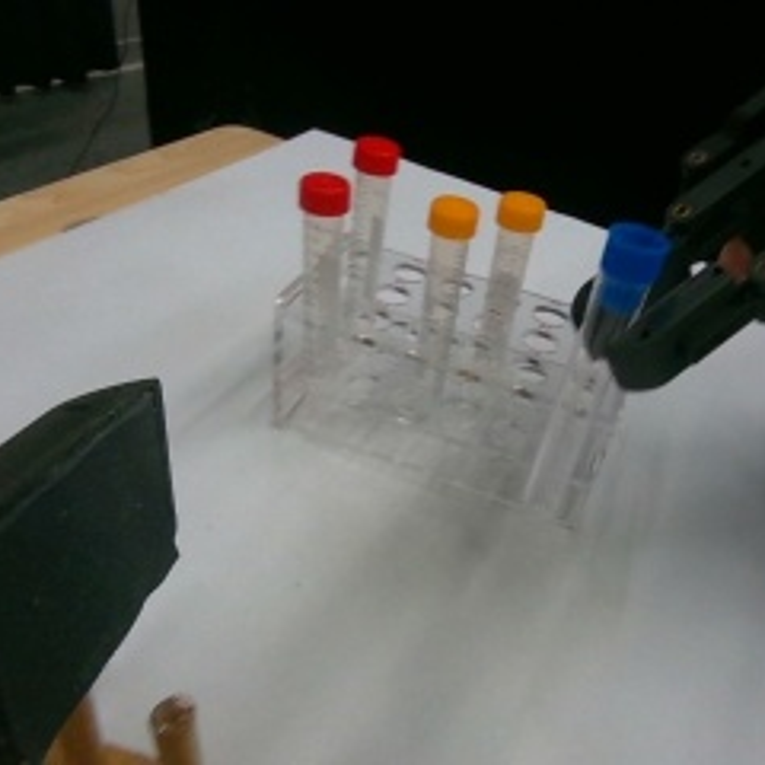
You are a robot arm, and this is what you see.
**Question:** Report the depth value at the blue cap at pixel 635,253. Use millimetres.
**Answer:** 179

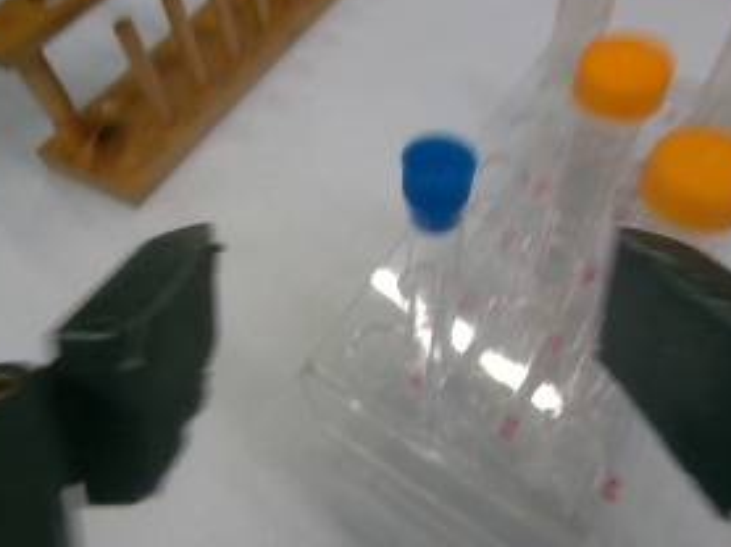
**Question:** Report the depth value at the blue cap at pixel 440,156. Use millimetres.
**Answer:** 125

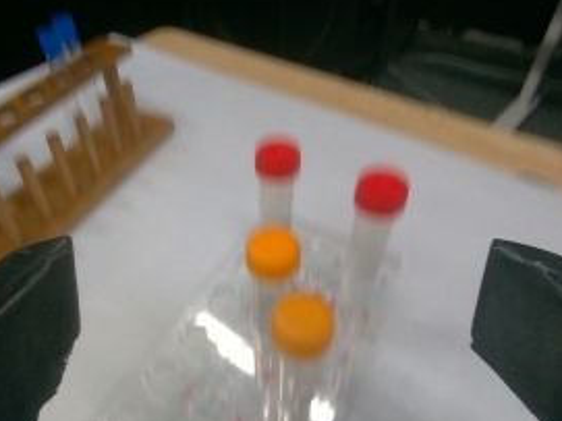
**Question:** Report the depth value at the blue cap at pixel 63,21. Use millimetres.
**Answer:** 348

